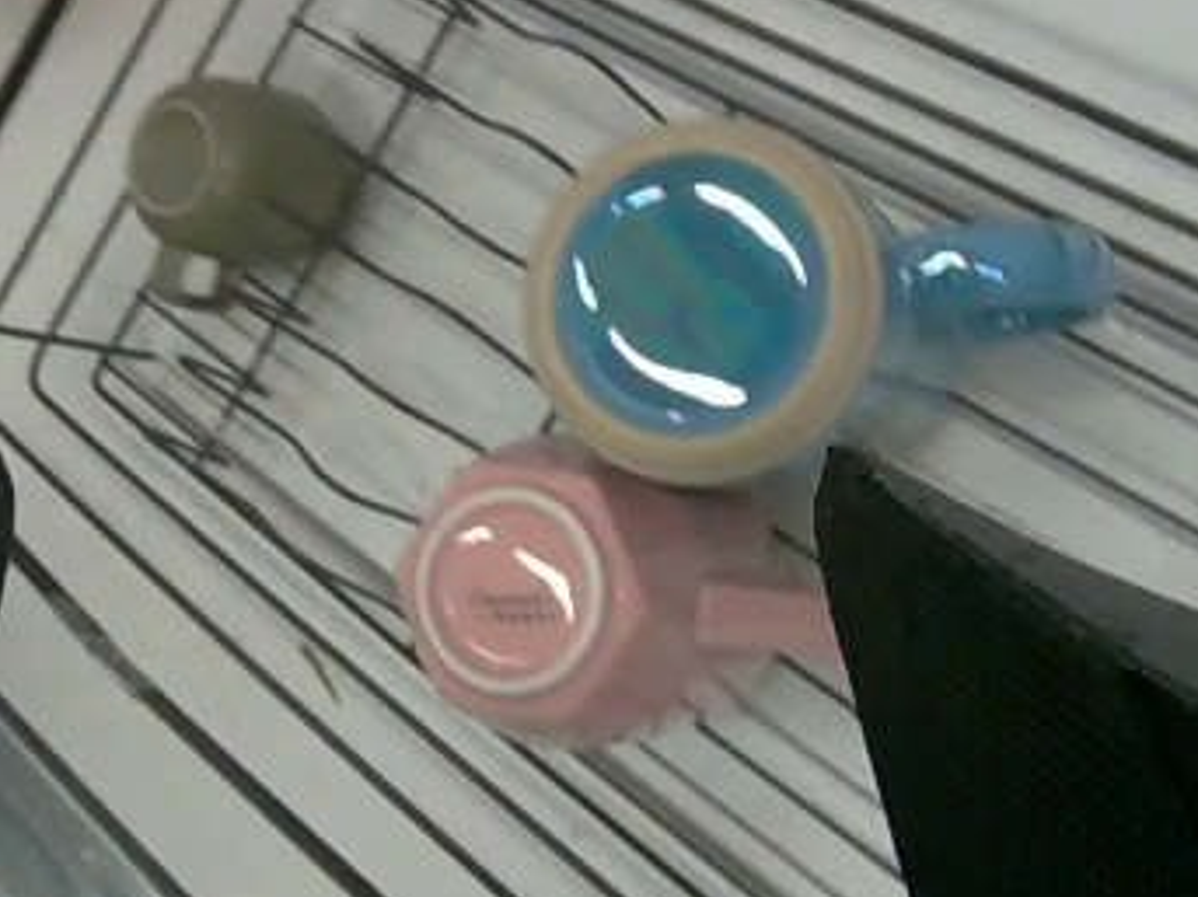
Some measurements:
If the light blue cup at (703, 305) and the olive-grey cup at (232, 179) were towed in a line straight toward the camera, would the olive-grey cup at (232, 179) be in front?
no

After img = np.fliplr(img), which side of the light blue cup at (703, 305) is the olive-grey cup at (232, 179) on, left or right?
right

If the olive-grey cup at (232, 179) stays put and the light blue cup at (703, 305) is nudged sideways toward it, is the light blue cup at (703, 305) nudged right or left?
left

